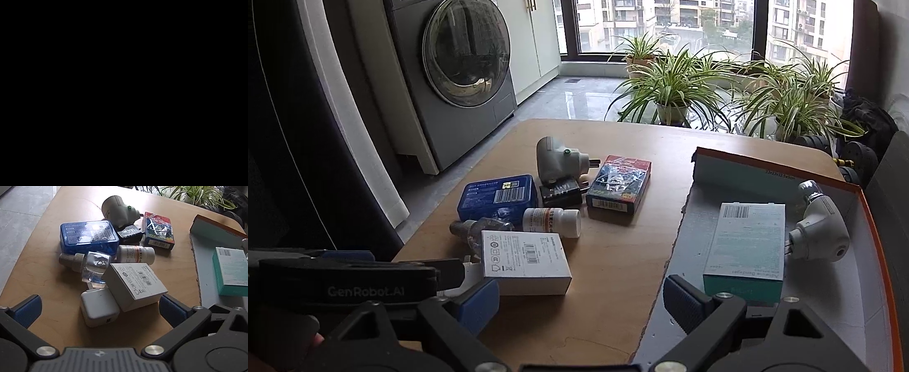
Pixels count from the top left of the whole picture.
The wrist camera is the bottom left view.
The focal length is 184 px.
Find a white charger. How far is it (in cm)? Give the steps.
Position in the image: (99, 309)
Endpoints: (94, 289), (105, 324)
Apparent size = sqrt((105 - 94)^2 + (324 - 289)^2) = 37 px
Actual size: about 4.4 cm
Depth = focal length * actual size / apparent size = 184 * 4.4 / 37 = 21.9 cm
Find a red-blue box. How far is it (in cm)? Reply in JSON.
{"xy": [158, 231], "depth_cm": 33.8}
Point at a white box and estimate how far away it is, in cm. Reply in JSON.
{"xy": [135, 286], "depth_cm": 21.2}
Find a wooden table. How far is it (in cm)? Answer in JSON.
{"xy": [65, 199], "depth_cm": 40.6}
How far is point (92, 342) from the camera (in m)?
0.202
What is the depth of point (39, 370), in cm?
4.8
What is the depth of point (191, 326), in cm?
7.2
